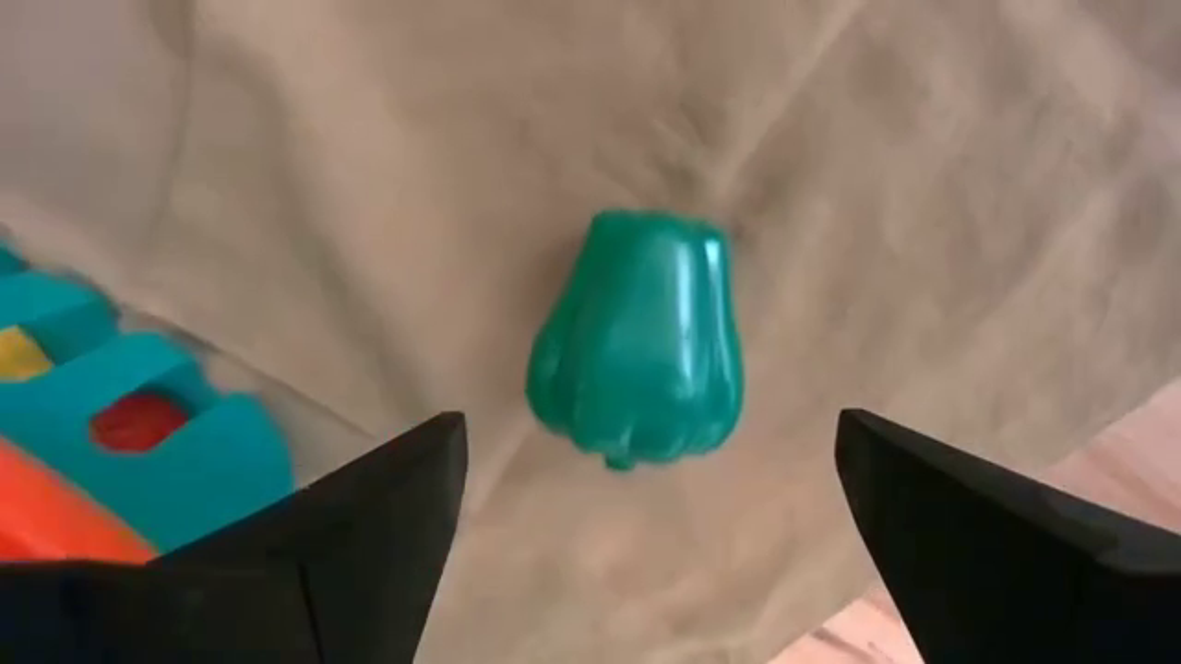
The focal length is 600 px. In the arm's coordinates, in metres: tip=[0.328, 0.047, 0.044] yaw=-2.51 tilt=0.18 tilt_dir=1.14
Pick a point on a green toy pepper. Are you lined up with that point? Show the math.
Green toy pepper: pixel (637, 342)
Spot straight below the gripper: (661, 407)
Offset right in the picture ≈ -0.005 m
Offset up in the picture ≈ 0.012 m
Picture right, in the arm's axes = (cos(yaw), sin(yaw)) = (cos(-2.51), sin(-2.51)) = (-0.807, -0.590)
Picture up, in the arm's axes = (-sin(yaw), cos(yaw)) = (0.590, -0.807)
Move = offset right · picture right + offset up · picture up = -0.005 · (-0.807, -0.590) + 0.012 · (0.590, -0.807) = (0.011, -0.007) m
Target = tip + move = (0.328, 0.047) + (0.011, -0.007) = (0.339, 0.040) m
Distance to move = √(0.011² + (-0.007)²) = 0.013 m
Lined up (within 0.02 m)? 0.013 < 0.02, so yes
